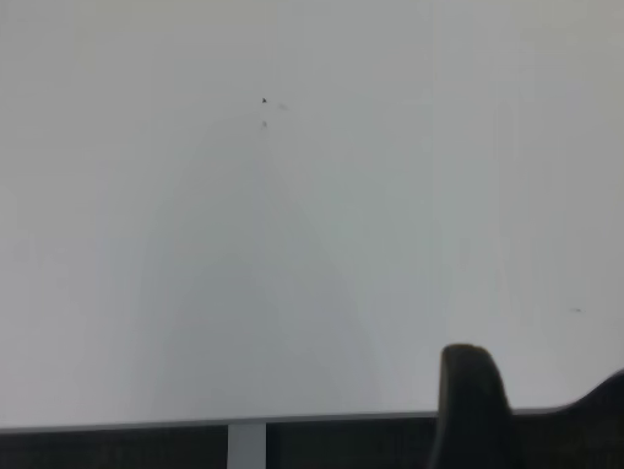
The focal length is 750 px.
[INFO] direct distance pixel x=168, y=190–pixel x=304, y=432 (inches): 34.2
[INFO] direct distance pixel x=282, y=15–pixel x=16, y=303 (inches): 11.5
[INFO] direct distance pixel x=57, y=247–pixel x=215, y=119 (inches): 5.6
